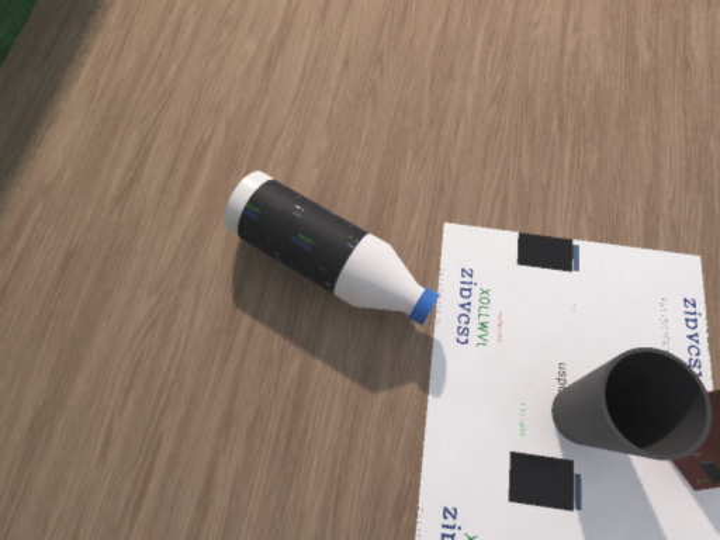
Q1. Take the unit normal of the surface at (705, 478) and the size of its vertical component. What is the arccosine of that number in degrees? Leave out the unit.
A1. 70

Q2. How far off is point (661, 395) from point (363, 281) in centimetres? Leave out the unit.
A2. 23.1

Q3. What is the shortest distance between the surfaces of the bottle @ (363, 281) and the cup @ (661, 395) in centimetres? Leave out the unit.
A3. 12.2

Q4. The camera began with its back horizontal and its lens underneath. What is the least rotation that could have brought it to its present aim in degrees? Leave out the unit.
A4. 20

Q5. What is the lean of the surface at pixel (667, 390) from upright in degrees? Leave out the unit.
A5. 5

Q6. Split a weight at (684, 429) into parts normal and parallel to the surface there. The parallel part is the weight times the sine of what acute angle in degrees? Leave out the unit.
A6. 85

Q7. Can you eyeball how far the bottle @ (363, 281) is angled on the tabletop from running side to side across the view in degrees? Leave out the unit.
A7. 32

